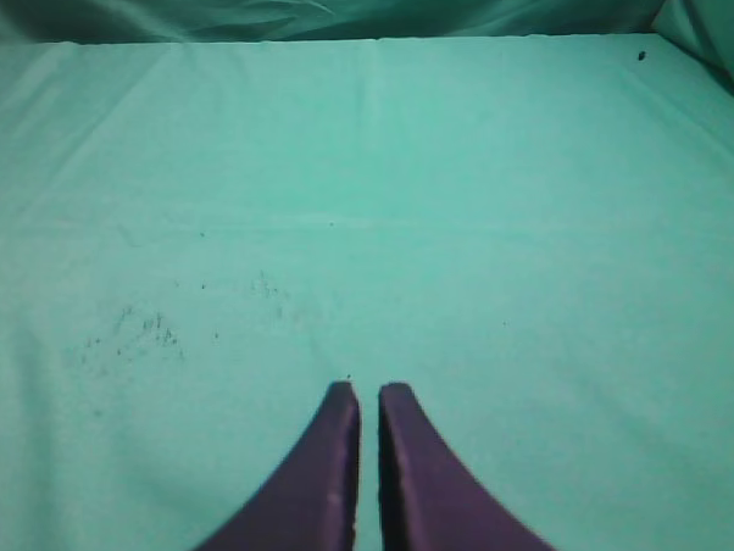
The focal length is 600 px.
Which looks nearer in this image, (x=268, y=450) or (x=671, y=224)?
(x=268, y=450)

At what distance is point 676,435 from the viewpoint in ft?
0.853

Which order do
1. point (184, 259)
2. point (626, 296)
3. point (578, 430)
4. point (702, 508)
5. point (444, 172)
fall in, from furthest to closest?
point (444, 172)
point (184, 259)
point (626, 296)
point (578, 430)
point (702, 508)

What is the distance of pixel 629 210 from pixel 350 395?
332 mm

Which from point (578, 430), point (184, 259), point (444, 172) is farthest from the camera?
point (444, 172)

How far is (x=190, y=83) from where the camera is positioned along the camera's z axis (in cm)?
57.7

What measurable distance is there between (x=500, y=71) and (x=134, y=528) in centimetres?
48.7

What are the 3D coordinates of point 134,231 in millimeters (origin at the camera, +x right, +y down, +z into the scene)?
(-153, -29, 395)

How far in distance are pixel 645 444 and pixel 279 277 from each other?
8.09 inches

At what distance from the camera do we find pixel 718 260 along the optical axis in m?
0.345

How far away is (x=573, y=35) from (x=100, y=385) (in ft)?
1.864

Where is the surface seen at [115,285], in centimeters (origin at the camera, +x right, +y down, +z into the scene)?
(-14.8, 0.6, 35.4)

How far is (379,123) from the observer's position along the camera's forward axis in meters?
0.494

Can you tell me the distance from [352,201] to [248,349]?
0.142 meters

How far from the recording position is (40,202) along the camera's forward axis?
0.427m

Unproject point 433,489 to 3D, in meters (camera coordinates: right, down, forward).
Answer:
(0.009, 0.028, 0.080)

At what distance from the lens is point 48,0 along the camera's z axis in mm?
704

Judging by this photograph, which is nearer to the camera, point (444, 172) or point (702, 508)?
point (702, 508)

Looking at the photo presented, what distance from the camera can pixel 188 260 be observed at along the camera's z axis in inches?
14.50

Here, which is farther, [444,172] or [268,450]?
[444,172]

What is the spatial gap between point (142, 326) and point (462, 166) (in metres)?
0.246

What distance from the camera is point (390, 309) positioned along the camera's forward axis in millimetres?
327

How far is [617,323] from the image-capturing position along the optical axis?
0.311 m
